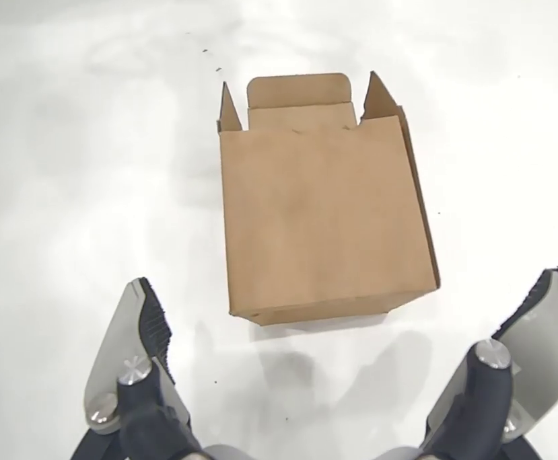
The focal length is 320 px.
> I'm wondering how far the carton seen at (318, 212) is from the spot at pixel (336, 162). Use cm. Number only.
2.4
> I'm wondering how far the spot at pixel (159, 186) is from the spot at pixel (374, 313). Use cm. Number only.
17.0
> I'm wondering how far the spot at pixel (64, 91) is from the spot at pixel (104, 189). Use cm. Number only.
10.1
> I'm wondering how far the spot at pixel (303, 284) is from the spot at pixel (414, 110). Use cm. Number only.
19.2
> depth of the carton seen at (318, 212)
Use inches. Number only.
5.1
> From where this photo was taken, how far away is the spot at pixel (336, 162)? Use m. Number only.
0.136
